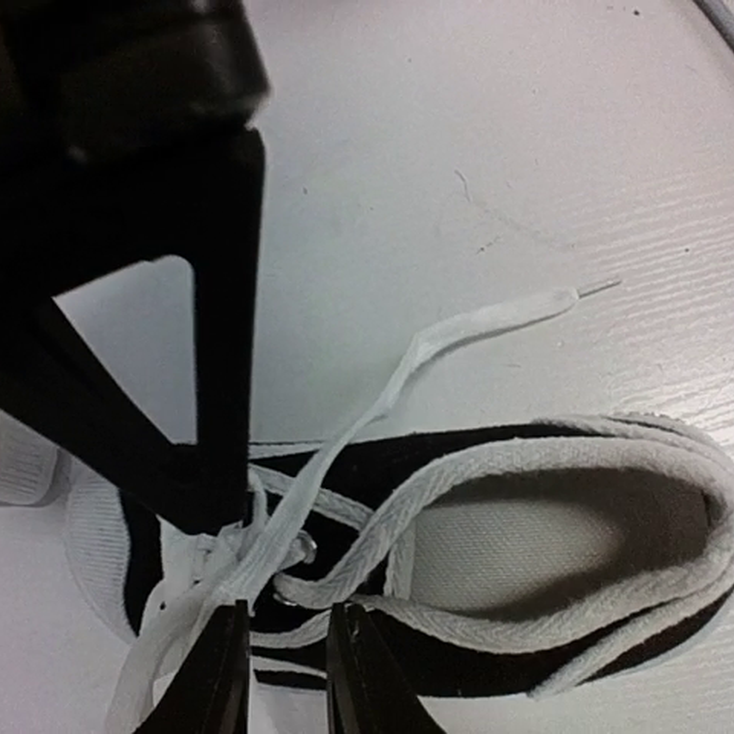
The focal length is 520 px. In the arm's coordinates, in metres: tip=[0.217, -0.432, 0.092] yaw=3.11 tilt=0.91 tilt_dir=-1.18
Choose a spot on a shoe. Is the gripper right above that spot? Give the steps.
Shoe: pixel (543, 557)
Spot straight below the gripper: (333, 610)
Offset right in the picture ≈ 0.046 m
Offset up in the picture ≈ 0.008 m
Picture right, in the arm's axes = (cos(yaw), sin(yaw)) = (cos(3.11), sin(3.11)) = (-1.000, 0.032)
Picture up, in the arm's axes = (-sin(yaw), cos(yaw)) = (-0.032, -1.000)
Move = offset right · picture right + offset up · picture up = 0.046 · (-1.000, 0.032) + 0.008 · (-0.032, -1.000) = (-0.046, -0.007) m
Goal = tip + move = (0.217, -0.432) + (-0.046, -0.007) = (0.171, -0.439) m
Length of the move = √((-0.046)² + (-0.007)²) = 0.047 m
Lined up (within 0.02 m)? 0.047 ≥ 0.02, so no
